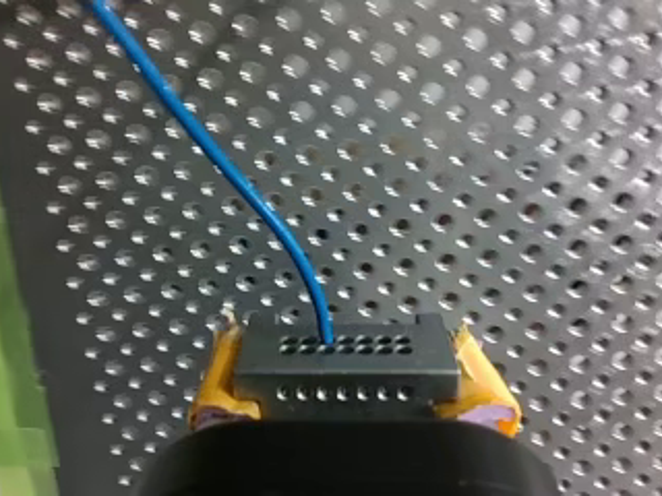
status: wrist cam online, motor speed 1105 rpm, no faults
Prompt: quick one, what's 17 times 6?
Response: 102

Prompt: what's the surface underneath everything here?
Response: a dimpled metal surface

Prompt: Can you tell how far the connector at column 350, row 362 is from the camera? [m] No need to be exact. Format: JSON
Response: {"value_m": 0.12}

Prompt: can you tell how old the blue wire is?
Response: No, the wire's age can't be told from a photo.

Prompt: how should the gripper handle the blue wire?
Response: Guide it gently and avoid sharp bends or hard tugs.

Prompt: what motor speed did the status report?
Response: 1105 rpm

